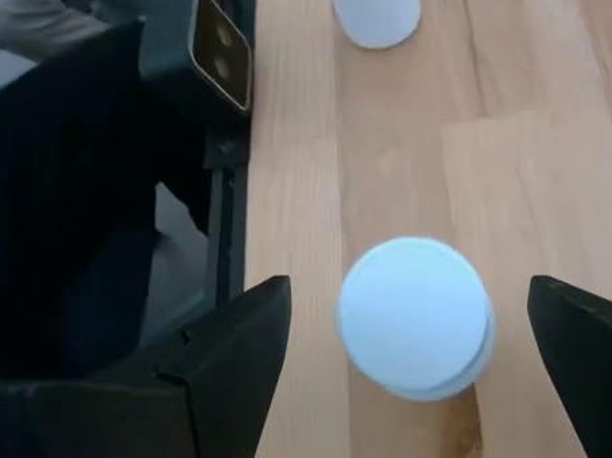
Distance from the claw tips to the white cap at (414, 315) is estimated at 1.3 centimeters.
